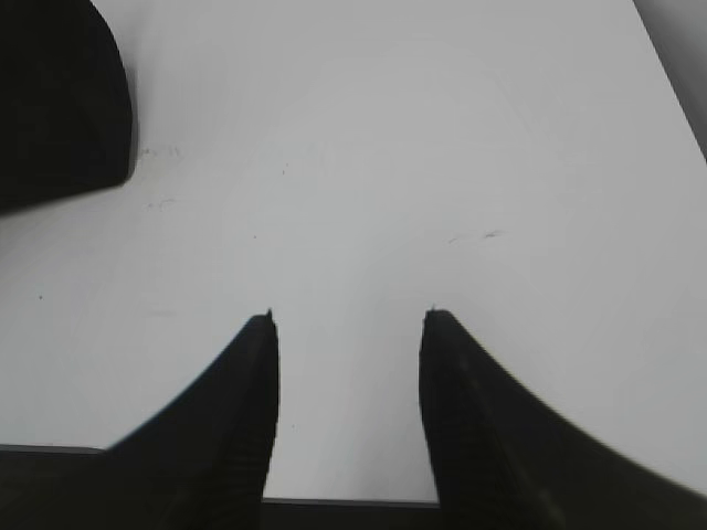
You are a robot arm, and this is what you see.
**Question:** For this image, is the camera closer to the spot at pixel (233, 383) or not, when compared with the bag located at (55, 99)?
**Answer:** yep

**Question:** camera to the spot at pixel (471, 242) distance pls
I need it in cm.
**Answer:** 37.5

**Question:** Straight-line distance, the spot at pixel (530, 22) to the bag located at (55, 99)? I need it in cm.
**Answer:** 39.6

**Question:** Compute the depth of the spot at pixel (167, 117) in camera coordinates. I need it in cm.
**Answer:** 45.6

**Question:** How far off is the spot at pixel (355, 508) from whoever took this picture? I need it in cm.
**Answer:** 29.1

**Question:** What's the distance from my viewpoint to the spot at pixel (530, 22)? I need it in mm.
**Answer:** 496

